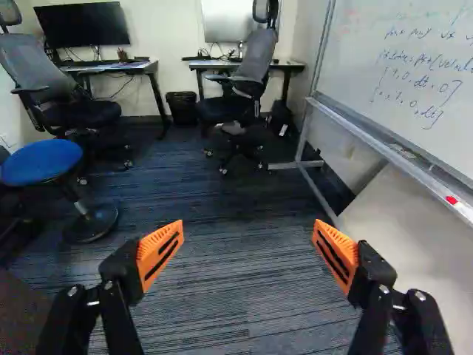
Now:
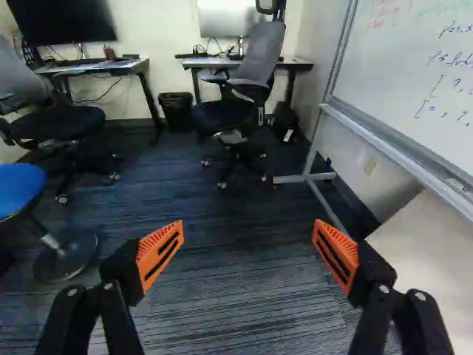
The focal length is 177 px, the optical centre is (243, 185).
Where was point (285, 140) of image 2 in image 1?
[281, 134]
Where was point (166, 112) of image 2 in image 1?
[172, 109]
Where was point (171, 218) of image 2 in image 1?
[178, 197]
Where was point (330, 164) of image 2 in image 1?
[319, 153]
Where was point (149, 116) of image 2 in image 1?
[157, 113]
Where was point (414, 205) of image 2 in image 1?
[379, 175]
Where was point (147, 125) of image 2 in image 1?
[154, 121]
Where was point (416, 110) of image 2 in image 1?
[370, 95]
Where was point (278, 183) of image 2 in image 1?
[273, 169]
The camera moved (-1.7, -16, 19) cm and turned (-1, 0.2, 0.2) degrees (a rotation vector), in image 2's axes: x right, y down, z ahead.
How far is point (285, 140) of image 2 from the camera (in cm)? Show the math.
Same point in image 1: (281, 134)
Lens distortion: small
Corrected for the turn = (281, 134) rotated by (1, -0.2, -0.2) degrees = (280, 131)
Shift in y = 131 - 140 = -9 px, too small to triangulate
Depth by eye ≈ 199.2 cm
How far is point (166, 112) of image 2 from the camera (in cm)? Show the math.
Same point in image 1: (172, 109)
Lens distortion: small
Corrected for the turn = (172, 109) rotated by (1, -0.2, -0.2) degrees = (170, 105)
Shift in y = 105 - 112 = -7 px, too small to triangulate
Depth by eye ≈ 208.6 cm
